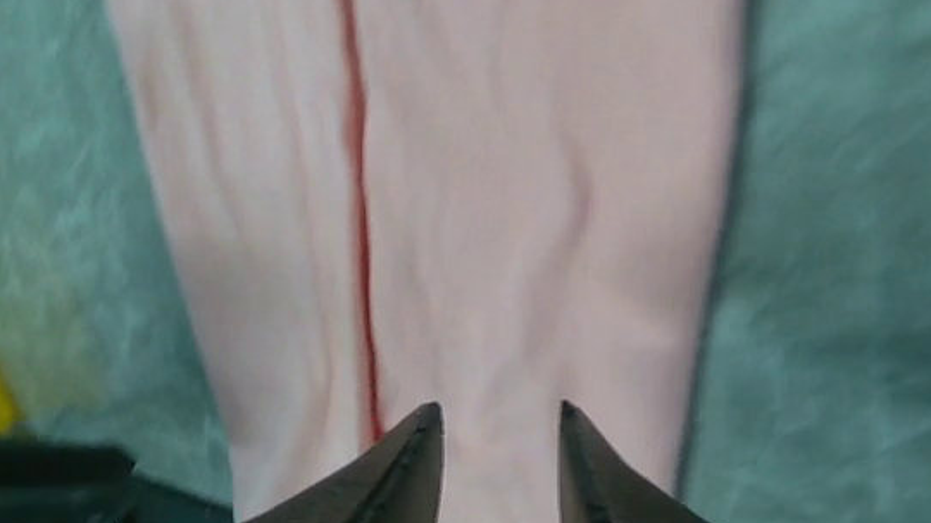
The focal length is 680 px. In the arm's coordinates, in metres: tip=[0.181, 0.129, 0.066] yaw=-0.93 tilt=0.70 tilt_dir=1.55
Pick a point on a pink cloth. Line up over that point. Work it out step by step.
Pink cloth: pixel (437, 147)
Where the gripper would land: (619, 324)
Error right in the image ~ -0.063 m
Error up in the image ~ 0.043 m
Image right, in the arm's axes = (cos(yaw), sin(yaw)) = (cos(-0.93), sin(-0.93)) = (0.598, -0.802)
Image up, in the arm's axes = (-sin(yaw), cos(yaw)) = (0.802, 0.598)
Move = error right * image right + error up * image up = -0.063 * (0.598, -0.802) + 0.043 * (0.802, 0.598) = (-0.003, 0.076) m
Target = tip + move = (0.181, 0.129) + (-0.003, 0.076) = (0.178, 0.205) m
Length of the move = sqrt((-0.003)**2 + 0.076**2) = 0.076 m
Already lined up (within 0.02 m)? 0.076 >= 0.02, so no
